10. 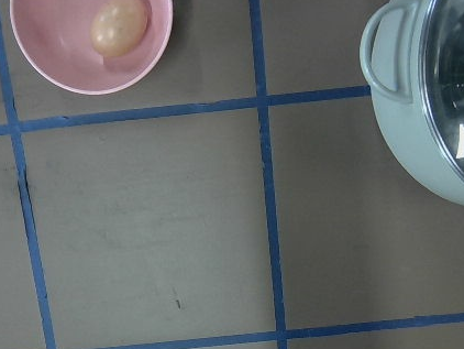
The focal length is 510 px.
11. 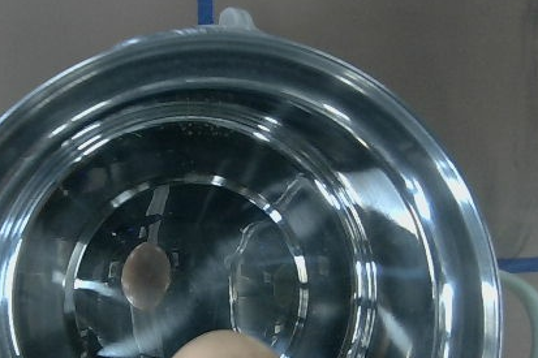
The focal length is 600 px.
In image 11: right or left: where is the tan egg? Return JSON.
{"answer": "left"}
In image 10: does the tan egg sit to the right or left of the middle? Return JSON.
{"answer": "left"}
